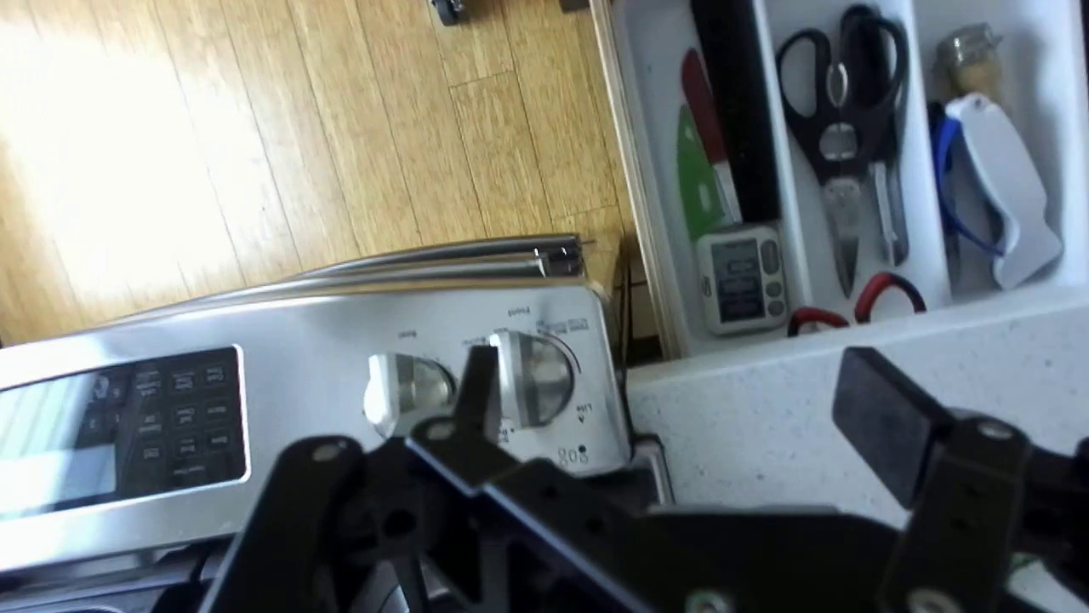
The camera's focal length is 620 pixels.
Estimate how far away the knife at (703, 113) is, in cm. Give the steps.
Physical span ≈ 13.3 cm
Edge pixels: (686, 53), (736, 223)
Apparent span = √((736 − 686)² + (223 − 53)²) = 177 px
Depth = focal length × physical span ÷ apparent span = 620 × 13.3 ÷ 177 = 46.6 cm
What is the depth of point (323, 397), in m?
0.39
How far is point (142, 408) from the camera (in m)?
0.41
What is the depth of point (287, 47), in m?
1.28
